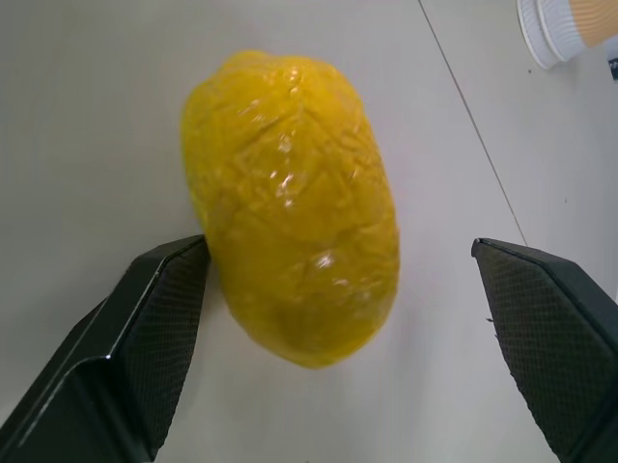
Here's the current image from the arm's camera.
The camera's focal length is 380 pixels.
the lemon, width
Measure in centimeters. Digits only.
4.2
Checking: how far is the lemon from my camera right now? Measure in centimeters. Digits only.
7.3
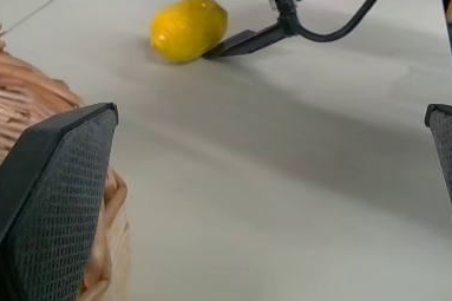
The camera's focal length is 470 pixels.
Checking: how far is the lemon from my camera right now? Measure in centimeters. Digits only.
36.9
